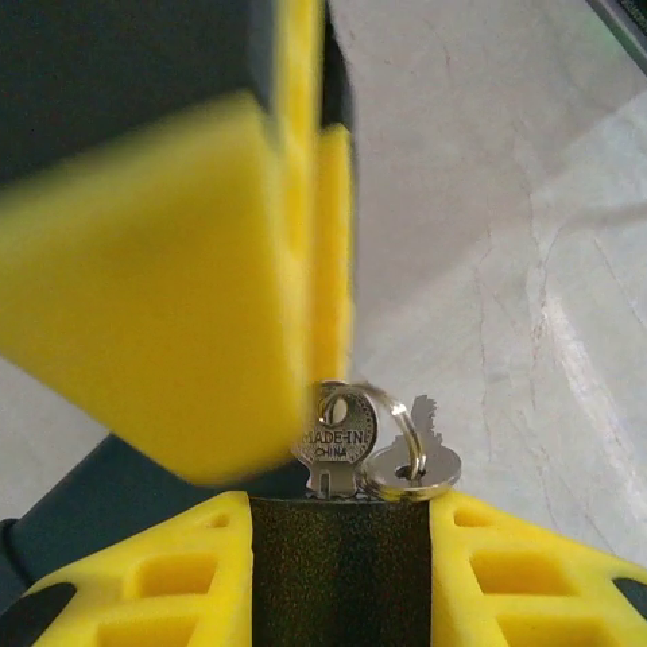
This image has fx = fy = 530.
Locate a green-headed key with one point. I can't tell, because I don't see any green-headed key.
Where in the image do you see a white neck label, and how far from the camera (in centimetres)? No white neck label in view, so I can't say.
